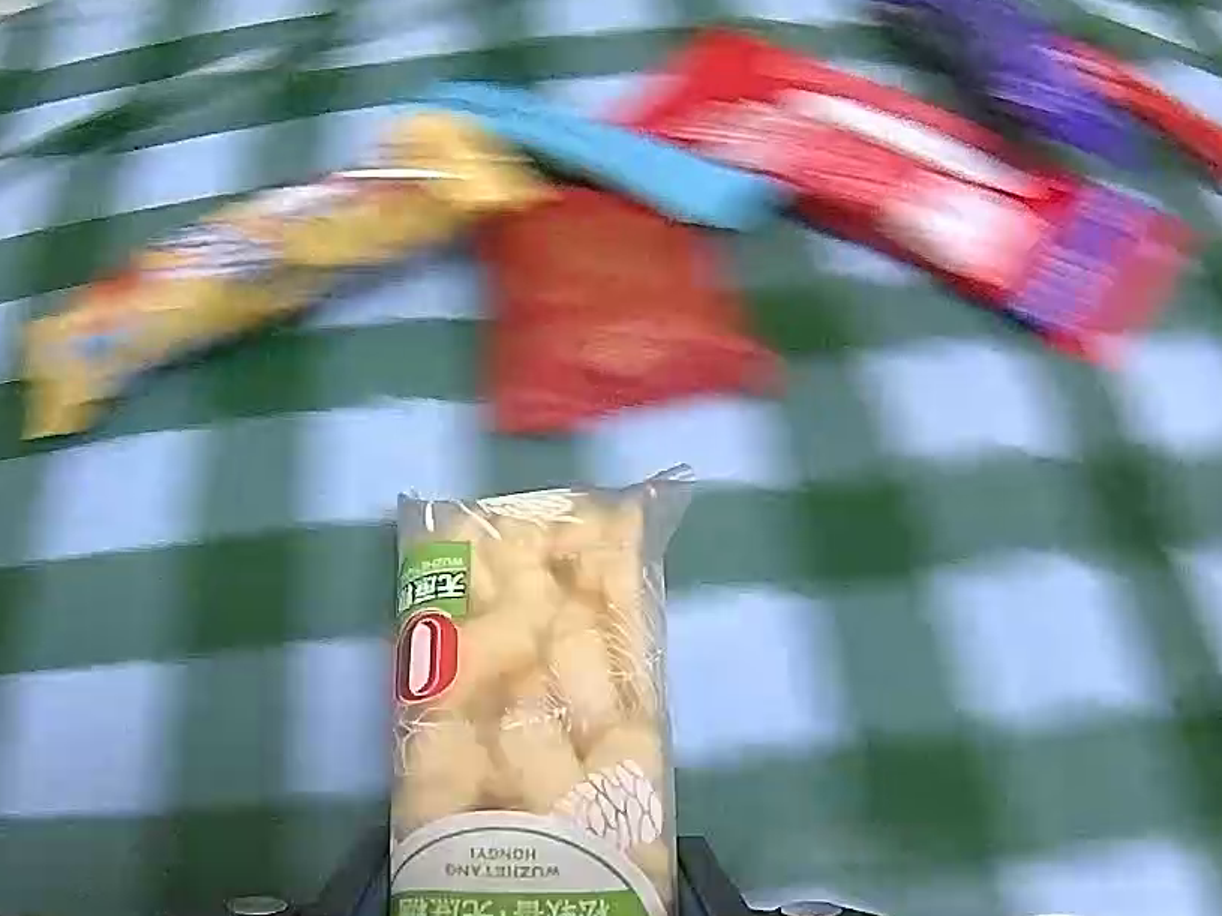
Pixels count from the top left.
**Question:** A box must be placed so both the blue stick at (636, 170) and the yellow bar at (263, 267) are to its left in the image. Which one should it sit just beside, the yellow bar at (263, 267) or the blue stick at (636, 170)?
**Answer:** the blue stick

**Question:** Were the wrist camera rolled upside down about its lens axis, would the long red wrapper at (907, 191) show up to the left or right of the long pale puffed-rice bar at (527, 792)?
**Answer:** left

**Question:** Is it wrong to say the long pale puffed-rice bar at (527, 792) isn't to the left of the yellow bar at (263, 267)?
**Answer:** no

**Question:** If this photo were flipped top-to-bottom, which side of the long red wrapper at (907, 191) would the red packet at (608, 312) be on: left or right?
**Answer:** left

